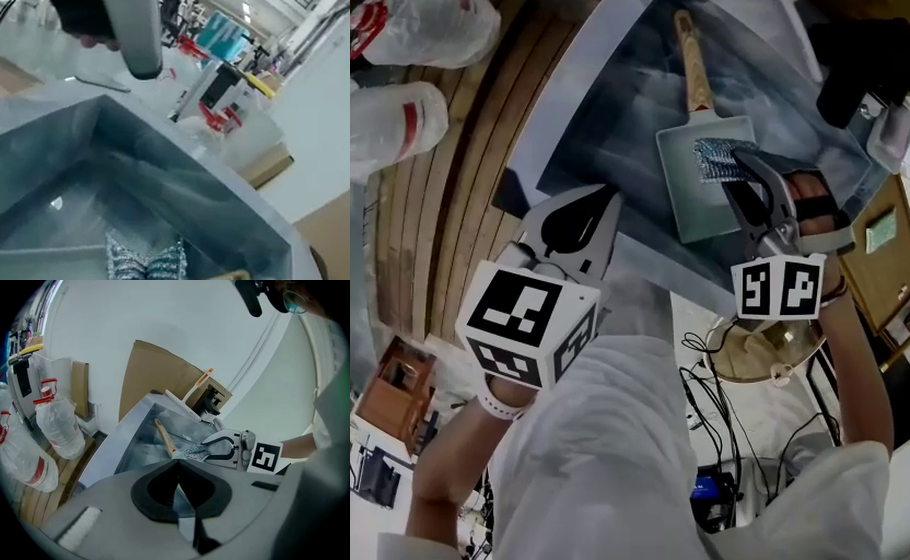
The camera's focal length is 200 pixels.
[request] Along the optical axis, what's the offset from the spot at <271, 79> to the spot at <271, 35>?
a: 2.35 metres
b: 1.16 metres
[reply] a
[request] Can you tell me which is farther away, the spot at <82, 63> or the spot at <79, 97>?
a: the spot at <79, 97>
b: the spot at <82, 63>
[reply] b
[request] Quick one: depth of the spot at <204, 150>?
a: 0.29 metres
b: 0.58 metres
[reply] a
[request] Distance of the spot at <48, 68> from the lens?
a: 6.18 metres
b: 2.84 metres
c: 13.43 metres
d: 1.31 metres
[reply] d
